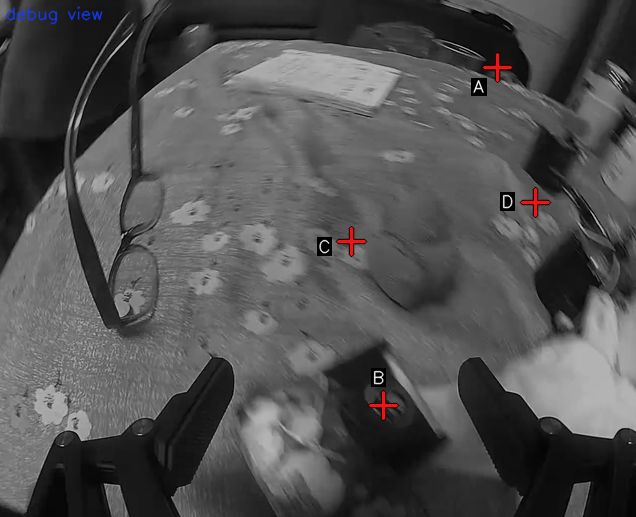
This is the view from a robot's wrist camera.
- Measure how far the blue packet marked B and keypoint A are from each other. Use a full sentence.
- Taking depth into account, the blue packet marked B and keypoint A are 165.3 centimetres apart.
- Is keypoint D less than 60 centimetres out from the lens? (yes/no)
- Yes
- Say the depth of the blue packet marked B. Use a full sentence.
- From the viewpoint of this photo, the blue packet marked B is 11.0 centimetres away.
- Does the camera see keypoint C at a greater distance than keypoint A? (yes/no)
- No
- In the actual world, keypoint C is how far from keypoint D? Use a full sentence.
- The straight-line distance between keypoint C and keypoint D is 20.1 centimetres.
